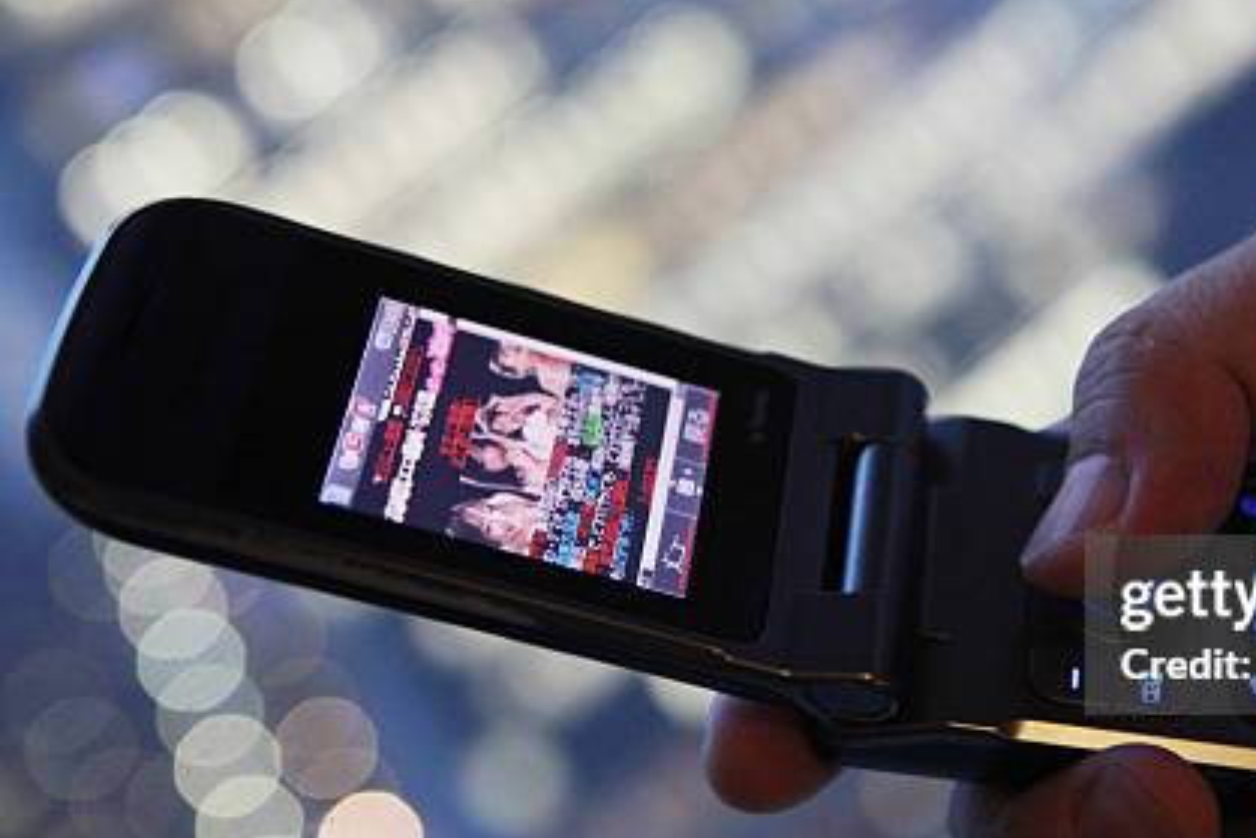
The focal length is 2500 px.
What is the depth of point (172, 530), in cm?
25.9
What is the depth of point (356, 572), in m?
0.266
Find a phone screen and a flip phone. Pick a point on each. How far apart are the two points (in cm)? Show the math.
Phone screen: pixel (524, 449), depth ≈ 28.3 cm
Flip phone: pixel (656, 503), depth ≈ 28.8 cm
Gap in the image plane ≈ 1.6 cm
Depth gap = 28.8 − 28.3 = 0.5 cm
Straight-line distance = √(gap in the image plane² + depth gap²) = √(1.6² + 0.5²) = 1.7 cm
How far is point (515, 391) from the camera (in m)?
0.288
